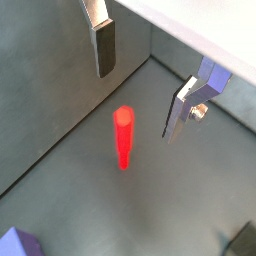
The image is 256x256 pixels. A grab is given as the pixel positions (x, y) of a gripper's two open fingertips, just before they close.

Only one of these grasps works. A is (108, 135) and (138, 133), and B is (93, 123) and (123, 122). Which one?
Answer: A

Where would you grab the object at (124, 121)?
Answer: [[107, 135], [139, 135]]

